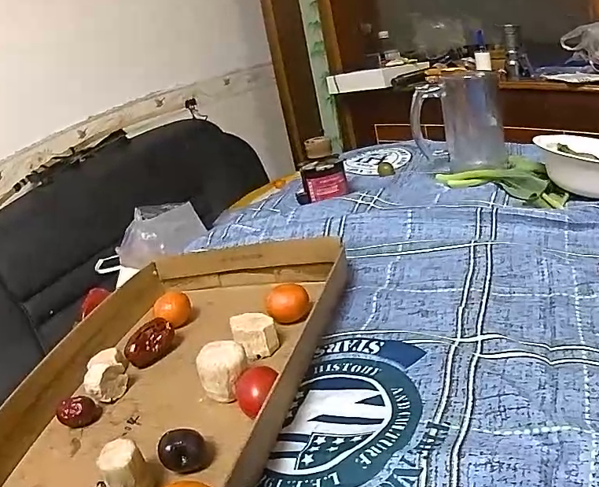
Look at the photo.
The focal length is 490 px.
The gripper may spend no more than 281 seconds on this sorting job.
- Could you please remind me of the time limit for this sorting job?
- 281 seconds
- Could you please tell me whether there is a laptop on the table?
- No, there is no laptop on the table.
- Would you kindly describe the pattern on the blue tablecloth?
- It has pale crossing lines like a plaid, along with round printed emblems containing letters and stars.
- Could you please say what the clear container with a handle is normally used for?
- It is normally used for holding and pouring drinks.
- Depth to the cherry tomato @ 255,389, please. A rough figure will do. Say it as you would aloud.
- Twenty-seven centimetres.
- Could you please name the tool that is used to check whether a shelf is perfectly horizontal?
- A spirit level
